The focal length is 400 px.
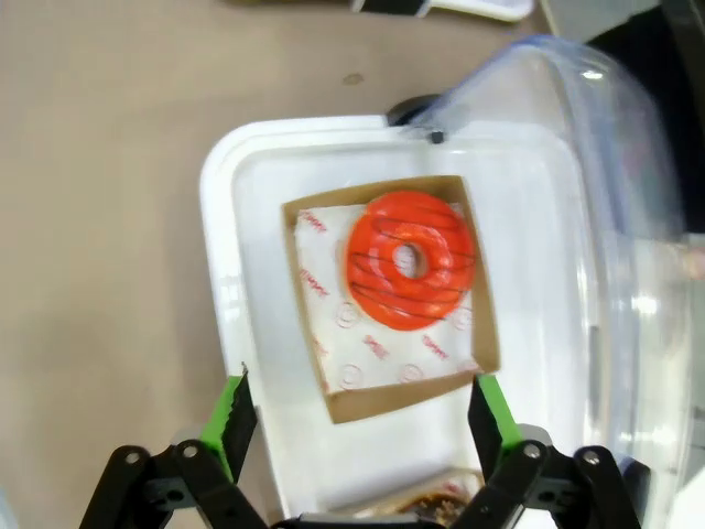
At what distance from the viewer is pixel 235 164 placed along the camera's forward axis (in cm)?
23.7

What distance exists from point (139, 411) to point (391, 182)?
0.774 feet

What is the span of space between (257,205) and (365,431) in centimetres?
17.5

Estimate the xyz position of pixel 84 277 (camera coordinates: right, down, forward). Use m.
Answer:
(-0.188, 0.003, 0.236)

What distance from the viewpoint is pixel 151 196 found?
24.8cm

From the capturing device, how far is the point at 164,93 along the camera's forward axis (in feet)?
0.822

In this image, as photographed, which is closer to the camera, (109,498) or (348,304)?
(109,498)

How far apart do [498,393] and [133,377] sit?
0.779ft

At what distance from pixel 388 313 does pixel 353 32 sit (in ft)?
0.741

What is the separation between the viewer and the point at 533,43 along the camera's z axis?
0.129 metres

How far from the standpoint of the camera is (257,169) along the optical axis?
0.822ft

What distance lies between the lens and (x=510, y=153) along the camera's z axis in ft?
0.993

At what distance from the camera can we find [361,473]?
0.272 meters

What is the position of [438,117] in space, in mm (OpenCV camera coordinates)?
(52, -93, 223)

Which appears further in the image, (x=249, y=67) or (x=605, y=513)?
(x=249, y=67)

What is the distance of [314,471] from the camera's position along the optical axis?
0.861 feet

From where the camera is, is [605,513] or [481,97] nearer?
[605,513]
